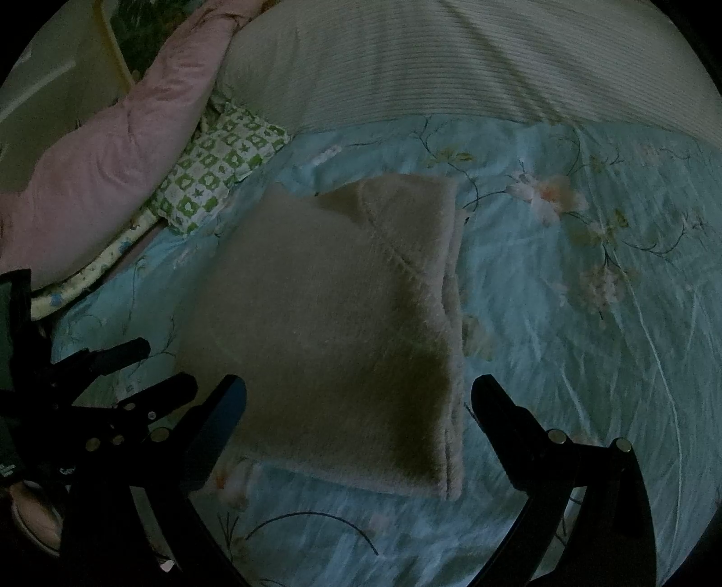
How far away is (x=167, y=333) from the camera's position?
294 mm

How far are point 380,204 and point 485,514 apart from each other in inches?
9.25

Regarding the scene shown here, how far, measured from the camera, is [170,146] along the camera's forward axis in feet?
1.40

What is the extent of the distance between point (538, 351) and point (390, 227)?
0.455ft

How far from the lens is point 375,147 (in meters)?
0.41

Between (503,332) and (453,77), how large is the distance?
0.47 meters

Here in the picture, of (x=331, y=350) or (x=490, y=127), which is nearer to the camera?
(x=331, y=350)

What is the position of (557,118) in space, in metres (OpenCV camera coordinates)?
(0.352, -0.320, 0.320)

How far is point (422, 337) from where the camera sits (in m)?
0.14

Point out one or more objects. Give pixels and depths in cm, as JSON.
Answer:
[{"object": "folded beige fleece garment", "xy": [343, 316], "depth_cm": 17.1}, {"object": "light-blue floral bedspread", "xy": [587, 339], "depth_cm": 14.4}]

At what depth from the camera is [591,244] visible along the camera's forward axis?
19.1 cm

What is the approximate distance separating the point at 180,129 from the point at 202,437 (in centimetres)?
63.7

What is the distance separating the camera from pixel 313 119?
0.52 metres

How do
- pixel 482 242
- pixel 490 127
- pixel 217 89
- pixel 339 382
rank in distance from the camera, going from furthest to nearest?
1. pixel 217 89
2. pixel 490 127
3. pixel 482 242
4. pixel 339 382

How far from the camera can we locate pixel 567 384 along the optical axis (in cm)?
13.3

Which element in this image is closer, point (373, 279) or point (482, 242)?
point (373, 279)

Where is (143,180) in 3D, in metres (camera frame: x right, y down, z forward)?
(-0.451, -0.247, 0.412)

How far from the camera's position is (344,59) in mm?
381
